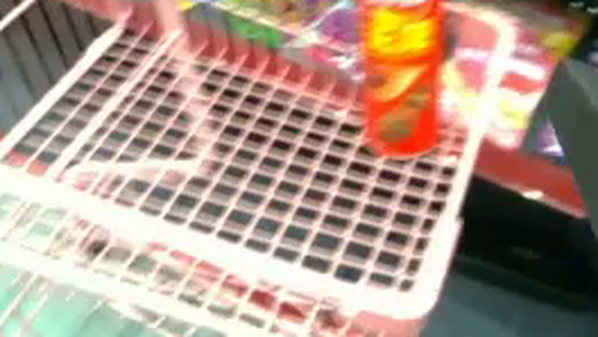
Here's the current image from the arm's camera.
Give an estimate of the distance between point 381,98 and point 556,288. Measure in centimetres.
about 65.7 centimetres
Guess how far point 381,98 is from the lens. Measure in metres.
about 0.609 metres
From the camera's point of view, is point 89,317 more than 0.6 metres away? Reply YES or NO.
YES
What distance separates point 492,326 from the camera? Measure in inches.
about 44.5 inches
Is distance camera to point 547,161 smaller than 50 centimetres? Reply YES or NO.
NO
